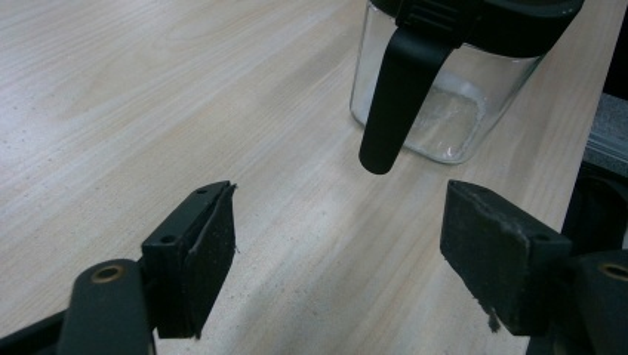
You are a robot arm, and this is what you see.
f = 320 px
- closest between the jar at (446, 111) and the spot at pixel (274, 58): the jar at (446, 111)
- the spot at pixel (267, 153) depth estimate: 17.2cm
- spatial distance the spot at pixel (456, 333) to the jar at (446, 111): 9.5cm
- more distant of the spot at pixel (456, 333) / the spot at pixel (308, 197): the spot at pixel (308, 197)
